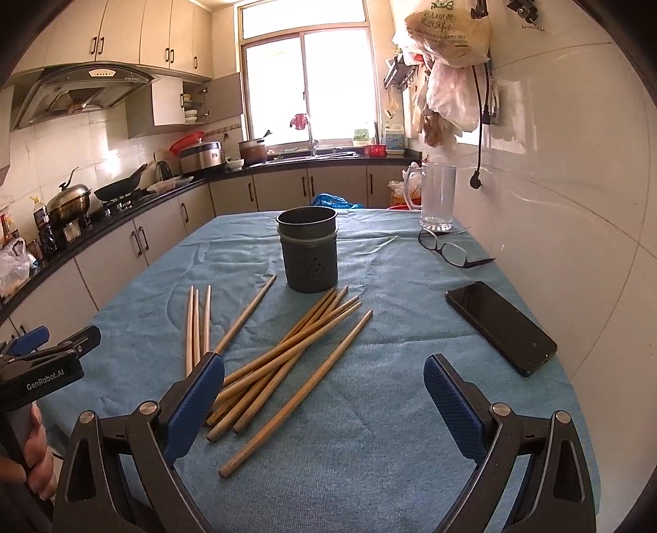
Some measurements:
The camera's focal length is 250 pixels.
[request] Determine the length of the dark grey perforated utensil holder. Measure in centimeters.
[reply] 12.6 cm
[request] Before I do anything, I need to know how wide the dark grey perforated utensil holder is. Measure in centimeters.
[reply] 7.2 cm
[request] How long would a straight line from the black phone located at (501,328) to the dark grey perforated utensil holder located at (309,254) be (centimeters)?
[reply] 25.4 cm
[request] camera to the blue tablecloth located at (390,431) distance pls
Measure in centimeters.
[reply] 17.0 cm
